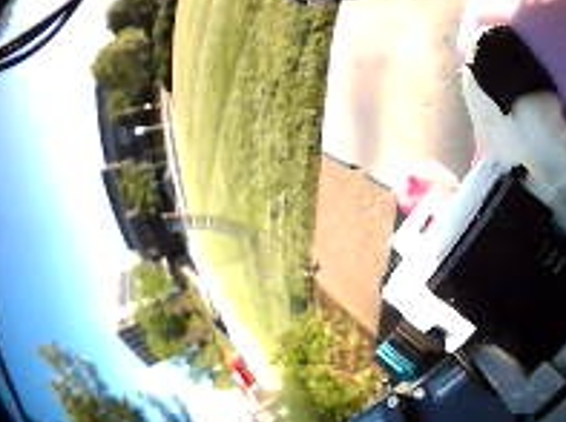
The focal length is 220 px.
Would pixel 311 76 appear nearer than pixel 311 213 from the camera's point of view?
Yes

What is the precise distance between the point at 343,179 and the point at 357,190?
0.132 meters

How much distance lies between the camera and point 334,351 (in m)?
1.754

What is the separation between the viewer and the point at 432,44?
0.257 m

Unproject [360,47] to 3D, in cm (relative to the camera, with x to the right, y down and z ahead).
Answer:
(14.9, -36.8, 38.8)

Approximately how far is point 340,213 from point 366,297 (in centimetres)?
68.3

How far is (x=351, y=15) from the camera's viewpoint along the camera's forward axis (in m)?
0.373

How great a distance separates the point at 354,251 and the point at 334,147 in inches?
42.42

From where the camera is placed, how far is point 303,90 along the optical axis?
1385 mm

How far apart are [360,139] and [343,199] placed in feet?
3.148

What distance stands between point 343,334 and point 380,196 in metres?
1.466

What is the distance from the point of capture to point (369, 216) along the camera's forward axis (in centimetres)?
124.9

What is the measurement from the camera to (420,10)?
244 millimetres

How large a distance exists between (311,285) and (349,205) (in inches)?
48.13

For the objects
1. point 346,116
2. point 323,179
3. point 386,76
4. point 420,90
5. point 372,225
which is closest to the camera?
point 420,90

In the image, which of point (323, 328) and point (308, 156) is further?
point (323, 328)

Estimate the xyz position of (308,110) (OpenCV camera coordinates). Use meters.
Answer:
(0.148, -0.680, 1.395)

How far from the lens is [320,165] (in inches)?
59.51

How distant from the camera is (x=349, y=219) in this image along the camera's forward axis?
4.668 feet

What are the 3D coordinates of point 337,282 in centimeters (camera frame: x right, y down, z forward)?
(44.8, 63.0, 181.0)

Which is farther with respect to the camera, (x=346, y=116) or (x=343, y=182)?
(x=343, y=182)

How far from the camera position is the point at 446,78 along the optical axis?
0.261 meters

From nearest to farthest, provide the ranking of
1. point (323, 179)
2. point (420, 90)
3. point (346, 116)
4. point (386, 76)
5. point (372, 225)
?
point (420, 90) → point (386, 76) → point (346, 116) → point (372, 225) → point (323, 179)
